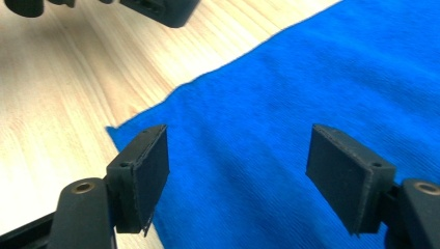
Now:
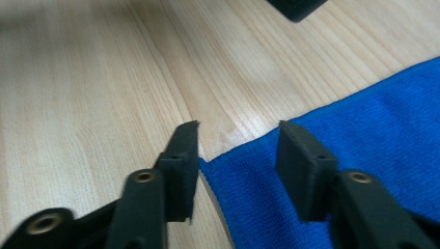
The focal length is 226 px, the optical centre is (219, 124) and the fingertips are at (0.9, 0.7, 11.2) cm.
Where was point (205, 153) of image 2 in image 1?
[117, 122]
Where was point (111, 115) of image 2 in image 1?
[39, 107]
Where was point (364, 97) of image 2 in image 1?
[246, 58]
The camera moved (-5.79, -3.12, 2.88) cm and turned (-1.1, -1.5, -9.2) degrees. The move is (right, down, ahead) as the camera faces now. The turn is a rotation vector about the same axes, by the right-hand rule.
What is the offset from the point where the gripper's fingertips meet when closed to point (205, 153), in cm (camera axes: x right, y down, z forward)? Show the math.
In image 1: (117, 122)
Lens distortion: small
Corrected for the turn = (117, 122) rotated by (1.1, 1.5, 9.2) degrees = (126, 102)
Parallax in x = 126 − 205 = -79 px
Pixels from centre = 126 − 219 = -93 px
Depth = (focal length × move right − pixels from centre × move ahead) / parallax = (226 × (-5.79) − (-93) × 2.88) / (-79) = (-1308.54 − (-267.84)) / (-79) = -1040.7 / (-79) = 13.2 cm
Right of the camera = (x − centre x) × depth / focal length = (205 − 219) × 13.2 / 226 = -0.8 cm
Down from the camera = (y − centre y) × depth / focal length = (153 − 124) × 13.2 / 226 = 1.7 cm
Offset = (right, down, depth) − fingertips = (-0.8, 1.7, 13.2) − (0.9, 0.7, 11.2) = (-1.7, 1.0, 2.0) cm
Between the fingers? no
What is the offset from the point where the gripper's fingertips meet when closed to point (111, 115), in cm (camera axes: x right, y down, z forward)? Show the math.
In image 1: (39, 107)
Lens distortion: small
Corrected for the turn = (39, 107) rotated by (1.1, 1.5, 9.2) degrees = (53, 75)
Parallax in x = 53 − 111 = -58 px
Pixels from centre = 53 − 219 = -166 px
Depth = (focal length × move right − pixels from centre × move ahead) / parallax = (226 × (-5.79) − (-166) × 2.88) / (-58) = (-1308.54 − (-478.08)) / (-58) = -830.46 / (-58) = 14.3 cm
Right of the camera = (x − centre x) × depth / focal length = (111 − 219) × 14.3 / 226 = -6.8 cm
Down from the camera = (y − centre y) × depth / focal length = (115 − 124) × 14.3 / 226 = -0.6 cm
Offset = (right, down, depth) − fingertips = (-6.8, -0.6, 14.3) − (0.9, 0.7, 11.2) = (-7.7, -1.3, 3.1) cm
Between the fingers? no
